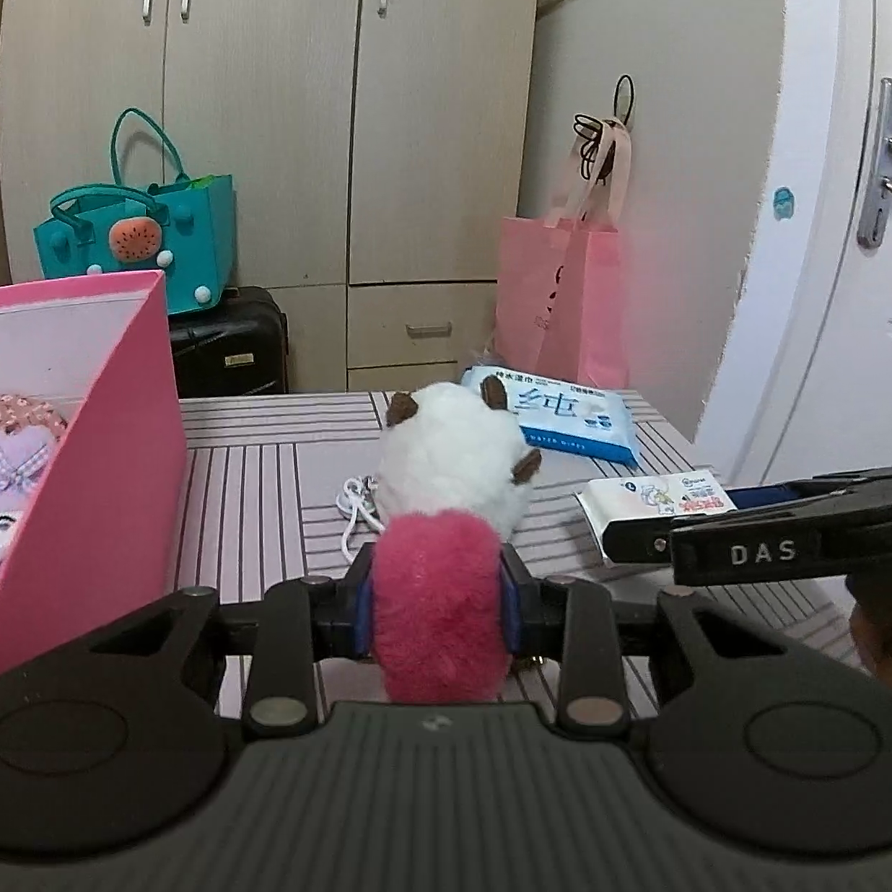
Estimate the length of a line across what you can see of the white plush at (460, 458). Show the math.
True span ≈ 6.1 cm
Edge pixels: (380, 447), (517, 466)
Apparent span = √((517 - 380)² + (466 - 447)²) = 138 px
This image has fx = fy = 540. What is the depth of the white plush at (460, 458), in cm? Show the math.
Distance = focal length · true span / apparent span = 540 · 6.1 / 138 = 23.9 cm
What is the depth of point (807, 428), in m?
0.59
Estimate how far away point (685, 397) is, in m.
0.59
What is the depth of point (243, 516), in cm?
25.6
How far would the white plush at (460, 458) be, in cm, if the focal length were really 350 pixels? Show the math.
Distance = focal length · true span / apparent span = 350 · 6.1 / 138 = 15.5 cm
